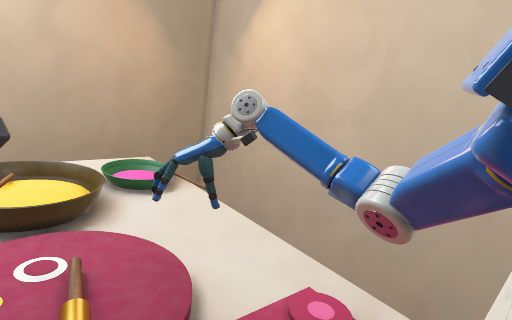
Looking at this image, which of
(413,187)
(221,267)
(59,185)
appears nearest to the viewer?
(413,187)

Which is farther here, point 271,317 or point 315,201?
point 315,201

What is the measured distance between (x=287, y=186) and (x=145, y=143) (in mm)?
1279

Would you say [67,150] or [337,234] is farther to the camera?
[67,150]

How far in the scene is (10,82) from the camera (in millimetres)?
2211

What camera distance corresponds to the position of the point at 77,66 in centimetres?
242.9

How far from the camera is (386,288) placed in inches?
75.20

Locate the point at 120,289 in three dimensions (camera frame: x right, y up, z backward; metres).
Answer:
(-0.310, -0.296, -0.792)

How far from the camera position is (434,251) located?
170.1 cm

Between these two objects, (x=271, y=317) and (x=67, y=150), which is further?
(x=67, y=150)

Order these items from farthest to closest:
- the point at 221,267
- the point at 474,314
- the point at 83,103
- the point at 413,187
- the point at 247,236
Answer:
1. the point at 83,103
2. the point at 474,314
3. the point at 247,236
4. the point at 221,267
5. the point at 413,187

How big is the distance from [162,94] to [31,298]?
233.3 cm

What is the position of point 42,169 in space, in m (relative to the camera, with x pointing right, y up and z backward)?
(-0.883, -0.039, -1.431)

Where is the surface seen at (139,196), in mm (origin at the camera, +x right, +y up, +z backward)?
(-490, -154, -1456)

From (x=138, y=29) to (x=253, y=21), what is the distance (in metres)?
0.874

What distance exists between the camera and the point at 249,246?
45.58 inches

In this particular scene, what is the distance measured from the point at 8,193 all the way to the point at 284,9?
1.945 meters

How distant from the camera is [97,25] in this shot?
8.007ft

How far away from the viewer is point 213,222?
1.302 m

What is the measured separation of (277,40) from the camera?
243.5 cm

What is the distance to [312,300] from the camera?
2.864 feet

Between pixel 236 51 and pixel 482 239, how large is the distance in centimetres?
210.9

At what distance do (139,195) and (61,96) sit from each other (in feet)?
4.636
